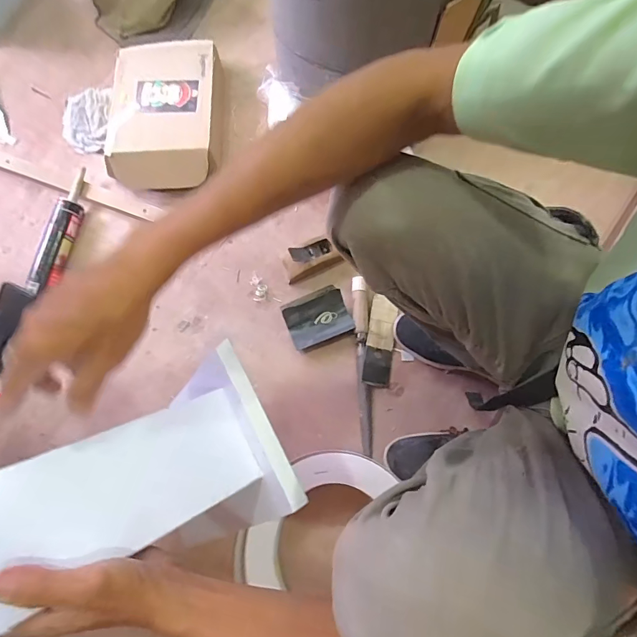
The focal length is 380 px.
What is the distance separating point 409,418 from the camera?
2.212 feet

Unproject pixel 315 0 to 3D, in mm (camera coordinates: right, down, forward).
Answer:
(-4, -493, 594)

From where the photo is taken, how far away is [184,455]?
0.378 metres

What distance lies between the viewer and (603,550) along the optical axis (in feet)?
0.901

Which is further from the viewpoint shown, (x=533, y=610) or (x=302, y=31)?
(x=302, y=31)

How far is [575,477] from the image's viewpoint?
12.71 inches

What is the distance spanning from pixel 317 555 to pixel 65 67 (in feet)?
3.730

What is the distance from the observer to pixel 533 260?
34.9cm

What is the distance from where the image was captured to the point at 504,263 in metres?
0.338

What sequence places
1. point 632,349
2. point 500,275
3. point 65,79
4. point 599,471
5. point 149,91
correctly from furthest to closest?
point 65,79 > point 149,91 > point 500,275 > point 599,471 > point 632,349

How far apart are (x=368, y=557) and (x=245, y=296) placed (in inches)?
22.86

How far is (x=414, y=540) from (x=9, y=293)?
786mm

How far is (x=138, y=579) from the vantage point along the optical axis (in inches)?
11.76

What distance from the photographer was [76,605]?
0.894ft

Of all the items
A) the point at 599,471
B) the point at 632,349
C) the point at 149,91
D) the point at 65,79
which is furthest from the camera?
the point at 65,79

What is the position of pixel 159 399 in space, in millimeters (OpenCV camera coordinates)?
(-292, 149, 704)

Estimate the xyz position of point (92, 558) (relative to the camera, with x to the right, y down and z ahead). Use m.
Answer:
(-0.178, 0.189, 0.302)

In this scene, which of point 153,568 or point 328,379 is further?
point 328,379

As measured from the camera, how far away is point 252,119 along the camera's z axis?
903 millimetres

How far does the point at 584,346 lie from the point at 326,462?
0.445 m

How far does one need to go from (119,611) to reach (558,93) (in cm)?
44.6

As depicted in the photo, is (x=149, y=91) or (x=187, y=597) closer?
(x=187, y=597)

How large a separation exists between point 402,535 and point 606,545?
177 millimetres
